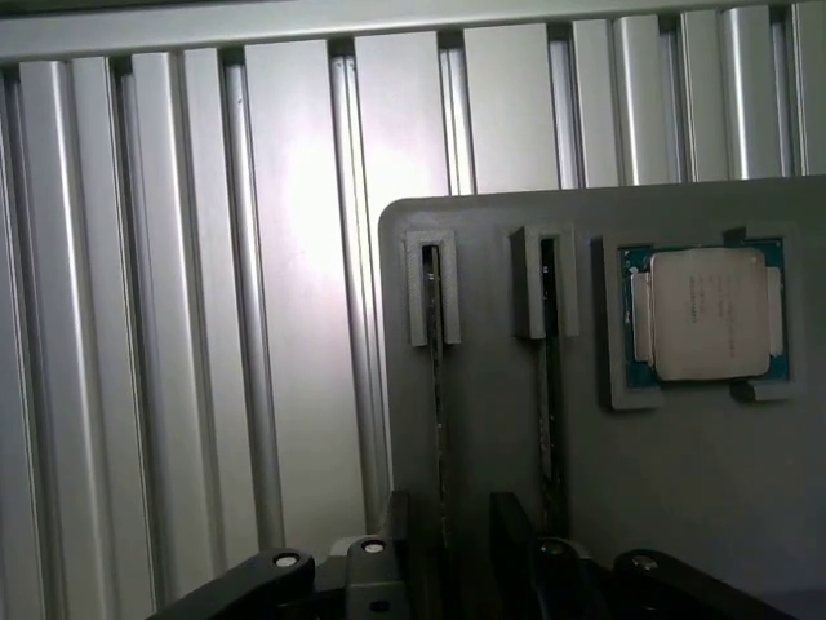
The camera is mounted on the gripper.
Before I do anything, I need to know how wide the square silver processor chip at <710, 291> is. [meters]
Measured across, the square silver processor chip at <710, 291> comes to 0.038 meters.
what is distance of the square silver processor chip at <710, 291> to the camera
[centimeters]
The camera sees the square silver processor chip at <710, 291> at a depth of 16.2 centimeters.
